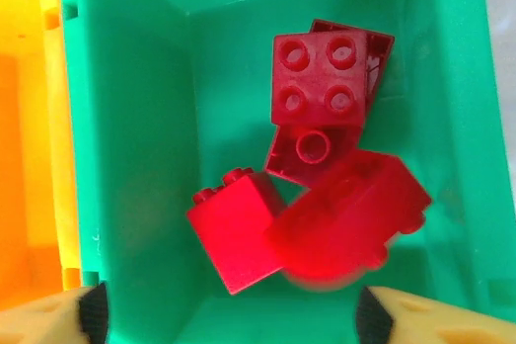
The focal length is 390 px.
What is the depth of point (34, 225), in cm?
23.5
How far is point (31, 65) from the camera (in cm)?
23.3
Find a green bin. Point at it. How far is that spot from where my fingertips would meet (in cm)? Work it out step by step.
Where the fingertips would meet: at (231, 306), depth ≈ 9.3 cm
Green bin: at (177, 6), depth ≈ 18.5 cm
Forward = object depth − fingertip depth = 18.5 − 9.3 = 9.2 cm
Right of the fingertips ≈ -2.5 cm
Down from the fingertips ≈ -10.8 cm
Total distance = √(forward² + right² + down²) = √(9.2² + (-2.5)² + (-10.8)²) = 14.4 cm
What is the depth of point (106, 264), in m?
0.124
